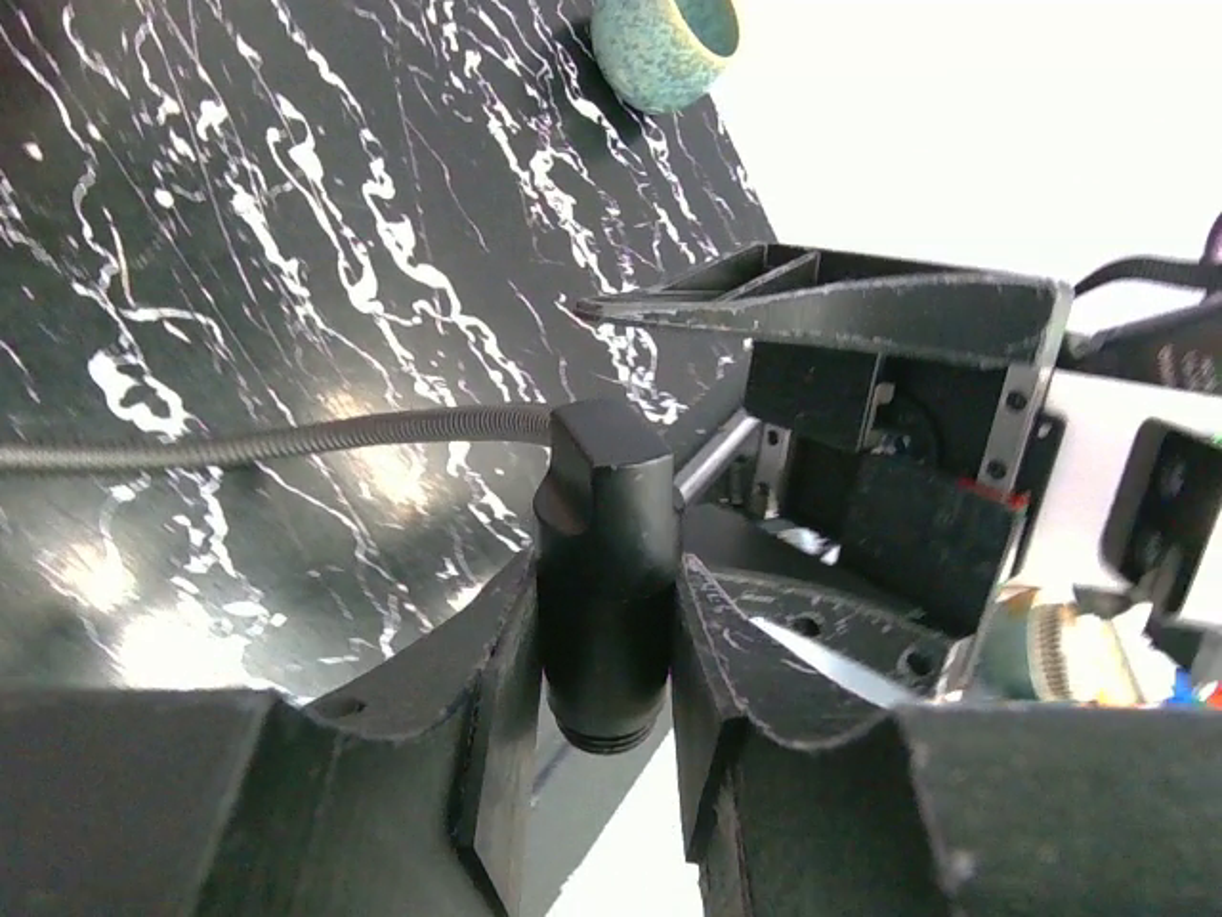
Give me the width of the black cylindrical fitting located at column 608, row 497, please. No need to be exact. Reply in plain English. I'd estimate 23 millimetres.
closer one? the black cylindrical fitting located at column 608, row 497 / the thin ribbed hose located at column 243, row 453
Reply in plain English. It looks like the black cylindrical fitting is nearer.
